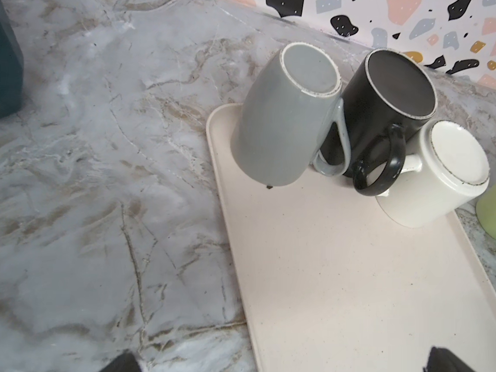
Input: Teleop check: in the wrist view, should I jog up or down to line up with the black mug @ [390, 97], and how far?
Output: 0.052 m up
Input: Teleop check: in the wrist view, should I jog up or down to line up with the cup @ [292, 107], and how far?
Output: 0.050 m up
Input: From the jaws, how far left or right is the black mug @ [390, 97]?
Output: 0.088 m to the right
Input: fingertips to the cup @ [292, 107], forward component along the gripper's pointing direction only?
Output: 0.155 m
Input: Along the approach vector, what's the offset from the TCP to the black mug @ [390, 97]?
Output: 0.192 m
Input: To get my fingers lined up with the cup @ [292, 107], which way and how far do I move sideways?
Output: 0.005 m to the right
